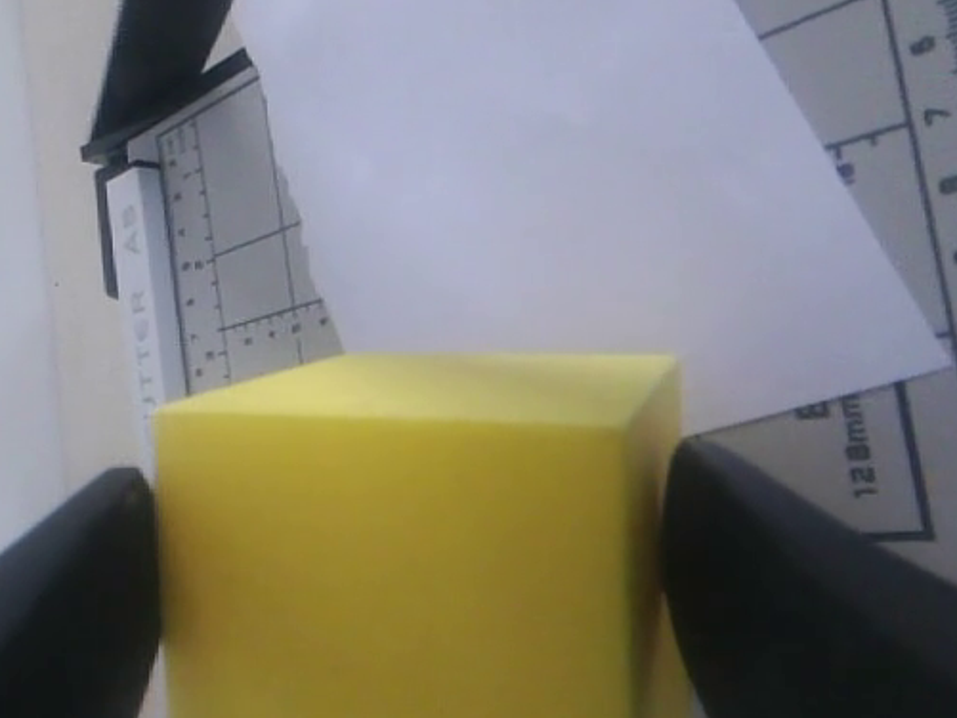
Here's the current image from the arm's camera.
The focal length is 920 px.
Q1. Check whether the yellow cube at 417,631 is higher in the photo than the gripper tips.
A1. no

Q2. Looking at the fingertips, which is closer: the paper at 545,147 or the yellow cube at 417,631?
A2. yellow cube

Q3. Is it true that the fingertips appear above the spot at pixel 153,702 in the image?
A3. yes

